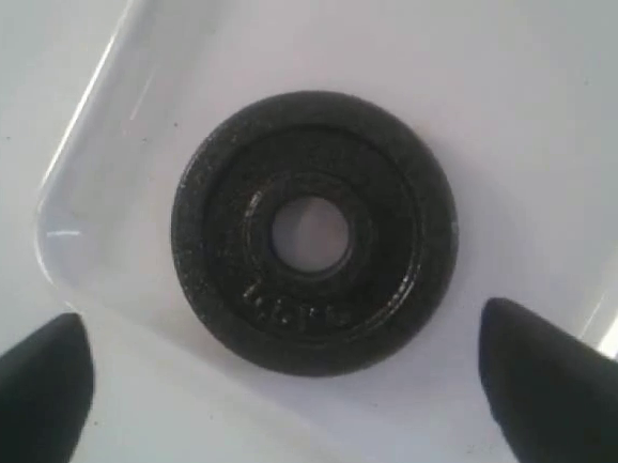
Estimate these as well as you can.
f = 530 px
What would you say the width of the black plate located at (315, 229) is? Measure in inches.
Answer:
around 3.6in
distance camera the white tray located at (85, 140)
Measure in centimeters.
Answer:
around 18.5cm
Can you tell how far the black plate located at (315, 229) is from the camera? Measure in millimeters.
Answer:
around 176mm
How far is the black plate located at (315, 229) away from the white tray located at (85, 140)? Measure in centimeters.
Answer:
around 8.6cm
